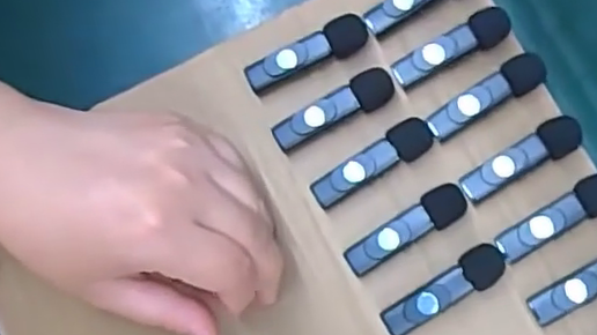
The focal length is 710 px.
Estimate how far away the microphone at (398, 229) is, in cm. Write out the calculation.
Edge pixels: (347, 261), (463, 194)
Actual span across the view ≈ 6.6 cm
Apparent span = √((463 − 347)² + (261 − 194)²) = 134 px
Distance from the camera = focal length × actual span ÷ apparent span = 710 × 6.6 ÷ 134 = 35.0 cm
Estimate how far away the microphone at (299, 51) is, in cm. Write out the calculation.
Edge pixels: (250, 86), (366, 24)
Actual span across the view ≈ 6.8 cm
Apparent span = √((366 − 250)² + (86 − 24)²) = 132 px
Distance from the camera = focal length × actual span ÷ apparent span = 710 × 6.8 ÷ 132 = 36.6 cm
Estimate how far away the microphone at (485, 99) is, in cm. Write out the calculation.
Edge pixels: (430, 129), (542, 61)
Actual span across the view ≈ 6.6 cm
Apparent span = √((542 − 430)² + (129 − 61)²) = 131 px
Distance from the camera = focal length × actual span ÷ apparent span = 710 × 6.6 ÷ 131 = 35.8 cm
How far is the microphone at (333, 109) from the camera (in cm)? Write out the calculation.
Edge pixels: (278, 145), (391, 77)
Actual span across the view ≈ 6.7 cm
Apparent span = √((391 − 278)² + (145 − 77)²) = 132 px
Distance from the camera = focal length × actual span ÷ apparent span = 710 × 6.7 ÷ 132 = 36.0 cm
